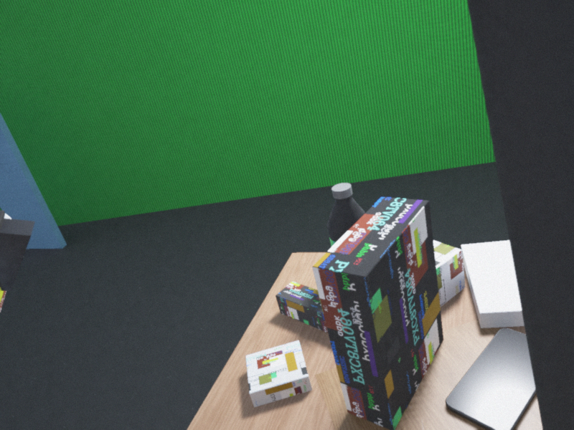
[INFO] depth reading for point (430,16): 261.0 centimetres.
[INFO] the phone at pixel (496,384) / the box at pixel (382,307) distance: 20.0 centimetres.
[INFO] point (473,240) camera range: 221.1 centimetres.
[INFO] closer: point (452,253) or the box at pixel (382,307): The box at pixel (382,307).
